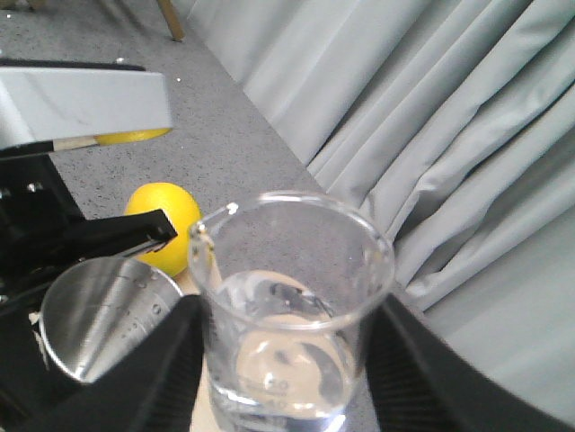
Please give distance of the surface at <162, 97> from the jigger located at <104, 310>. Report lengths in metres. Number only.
0.079
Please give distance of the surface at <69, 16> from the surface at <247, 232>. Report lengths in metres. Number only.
0.632
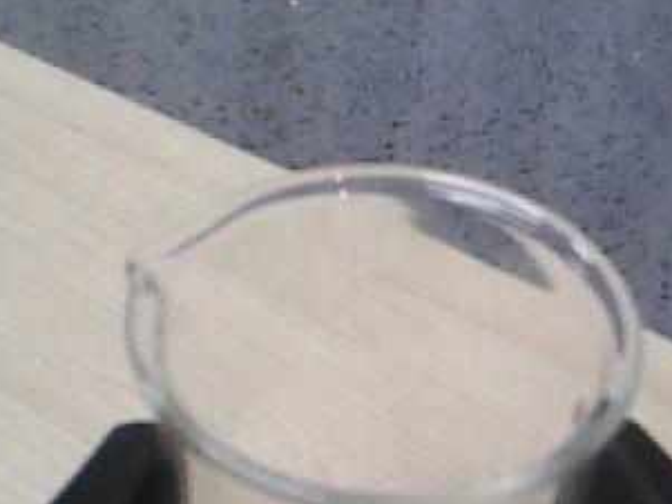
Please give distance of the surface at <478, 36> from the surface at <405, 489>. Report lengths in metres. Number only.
0.213
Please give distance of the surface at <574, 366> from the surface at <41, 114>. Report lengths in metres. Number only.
0.162
